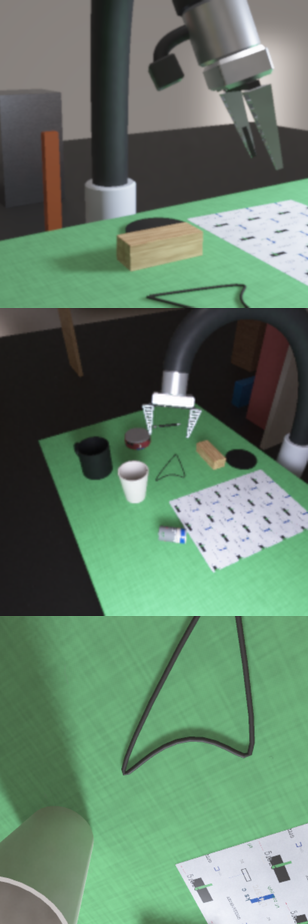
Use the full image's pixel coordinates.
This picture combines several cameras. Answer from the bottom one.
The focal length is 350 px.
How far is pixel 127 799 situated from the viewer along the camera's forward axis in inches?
9.78

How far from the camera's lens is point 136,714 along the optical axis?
0.731 feet

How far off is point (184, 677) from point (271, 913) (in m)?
0.19

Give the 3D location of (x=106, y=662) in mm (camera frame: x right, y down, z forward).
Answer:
(-29, -64, 212)

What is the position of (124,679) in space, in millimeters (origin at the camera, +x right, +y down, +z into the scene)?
(-18, -55, 215)

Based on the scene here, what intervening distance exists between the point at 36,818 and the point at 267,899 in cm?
18.3

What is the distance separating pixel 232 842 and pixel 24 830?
14.3 cm

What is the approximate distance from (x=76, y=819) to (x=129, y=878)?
68mm

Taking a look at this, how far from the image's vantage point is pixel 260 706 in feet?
0.70

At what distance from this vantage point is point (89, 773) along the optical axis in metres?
0.24

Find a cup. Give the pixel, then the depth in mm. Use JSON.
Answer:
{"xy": [13, 910], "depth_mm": 230}

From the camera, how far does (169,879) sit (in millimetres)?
274

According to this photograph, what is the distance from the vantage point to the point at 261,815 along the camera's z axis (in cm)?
24.3

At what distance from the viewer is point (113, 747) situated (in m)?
0.23

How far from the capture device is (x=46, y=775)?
24.7 cm
